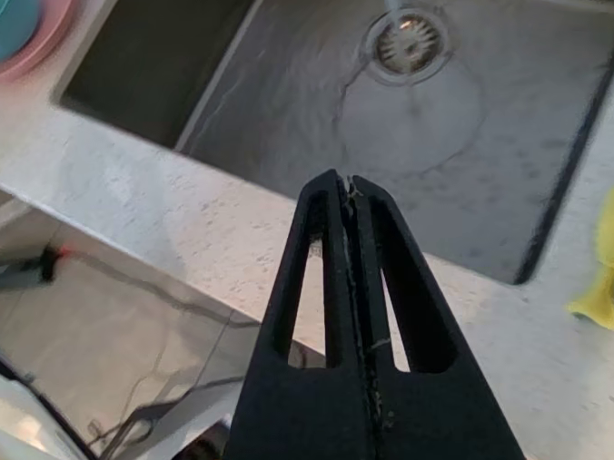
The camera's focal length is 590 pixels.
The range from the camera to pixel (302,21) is 81.9 cm.
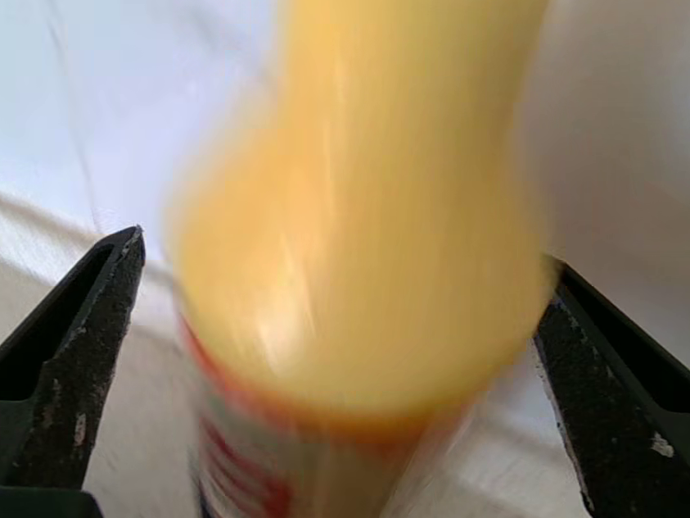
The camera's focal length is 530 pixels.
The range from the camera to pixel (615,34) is 15.5 cm.
